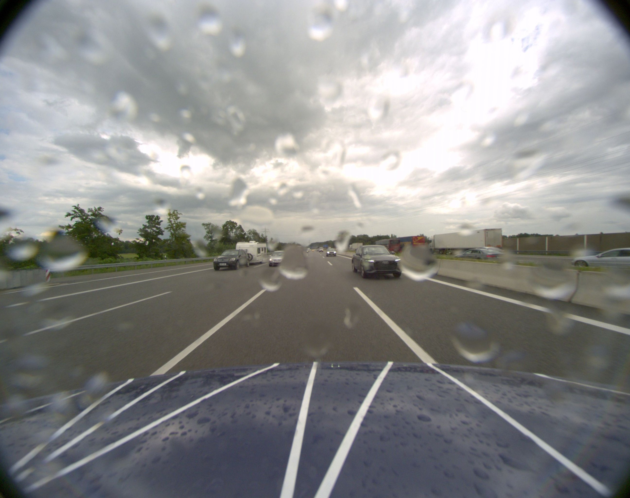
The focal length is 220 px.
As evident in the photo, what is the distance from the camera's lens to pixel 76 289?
436 inches

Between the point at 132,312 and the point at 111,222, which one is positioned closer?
the point at 132,312

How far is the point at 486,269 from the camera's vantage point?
329 inches

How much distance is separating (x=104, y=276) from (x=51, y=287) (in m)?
6.12

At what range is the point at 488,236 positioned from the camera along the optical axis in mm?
31836

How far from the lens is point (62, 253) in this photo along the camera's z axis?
25.8 metres

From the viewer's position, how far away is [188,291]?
30.5ft

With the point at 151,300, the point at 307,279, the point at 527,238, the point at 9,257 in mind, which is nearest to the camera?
the point at 151,300

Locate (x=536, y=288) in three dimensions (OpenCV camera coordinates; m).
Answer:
(6.36, 1.08, 6.41)

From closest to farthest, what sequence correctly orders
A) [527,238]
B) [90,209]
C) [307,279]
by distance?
[307,279] < [90,209] < [527,238]

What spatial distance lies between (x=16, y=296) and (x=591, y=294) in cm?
1986

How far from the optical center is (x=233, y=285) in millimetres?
10748

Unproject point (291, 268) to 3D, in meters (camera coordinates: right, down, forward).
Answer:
(-2.16, 1.46, 18.87)

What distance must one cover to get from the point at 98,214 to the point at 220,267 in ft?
72.3

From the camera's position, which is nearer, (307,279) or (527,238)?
(307,279)

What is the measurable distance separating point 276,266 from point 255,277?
8125mm

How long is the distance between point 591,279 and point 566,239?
137 ft

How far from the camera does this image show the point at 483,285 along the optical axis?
8.25 metres

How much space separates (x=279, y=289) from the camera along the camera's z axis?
30.0 feet

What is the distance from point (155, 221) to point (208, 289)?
1312 inches

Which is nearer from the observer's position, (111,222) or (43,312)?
(43,312)

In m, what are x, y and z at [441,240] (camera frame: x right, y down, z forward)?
(24.72, -2.08, 43.59)

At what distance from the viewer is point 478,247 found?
3372cm
